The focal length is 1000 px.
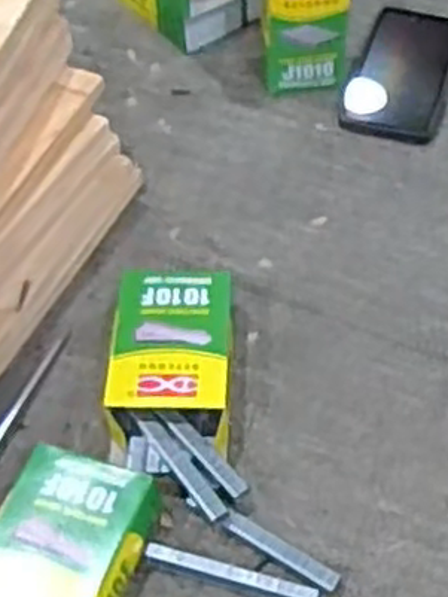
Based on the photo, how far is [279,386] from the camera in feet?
2.143

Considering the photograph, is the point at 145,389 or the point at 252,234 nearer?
the point at 145,389

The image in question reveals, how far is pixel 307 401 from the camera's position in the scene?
64.5 centimetres

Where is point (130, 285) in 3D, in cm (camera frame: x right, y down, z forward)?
(-6.1, -0.8, 66.6)

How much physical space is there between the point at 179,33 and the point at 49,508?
0.459m

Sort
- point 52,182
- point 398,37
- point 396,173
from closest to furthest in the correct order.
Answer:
point 52,182 → point 396,173 → point 398,37

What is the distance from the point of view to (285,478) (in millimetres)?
609

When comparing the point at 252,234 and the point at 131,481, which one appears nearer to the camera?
the point at 131,481

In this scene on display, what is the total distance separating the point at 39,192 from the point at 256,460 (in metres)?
0.225

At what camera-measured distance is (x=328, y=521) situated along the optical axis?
1.923ft

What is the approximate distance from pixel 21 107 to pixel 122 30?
0.250 m

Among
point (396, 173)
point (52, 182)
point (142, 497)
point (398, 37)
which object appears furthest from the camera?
point (398, 37)

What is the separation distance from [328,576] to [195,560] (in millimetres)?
78

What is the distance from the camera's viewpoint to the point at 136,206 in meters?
0.759

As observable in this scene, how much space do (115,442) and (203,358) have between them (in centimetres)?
7.6

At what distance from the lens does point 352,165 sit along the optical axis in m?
0.777

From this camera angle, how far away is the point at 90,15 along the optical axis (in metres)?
0.904

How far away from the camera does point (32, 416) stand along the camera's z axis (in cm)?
64.3

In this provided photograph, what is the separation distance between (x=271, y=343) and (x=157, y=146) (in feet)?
0.695

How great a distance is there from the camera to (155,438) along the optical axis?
0.610m

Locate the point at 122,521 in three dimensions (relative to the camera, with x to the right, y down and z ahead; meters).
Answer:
(-0.057, 0.126, 0.564)

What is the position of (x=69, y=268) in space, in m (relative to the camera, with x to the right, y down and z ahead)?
(-0.108, -0.020, 0.711)
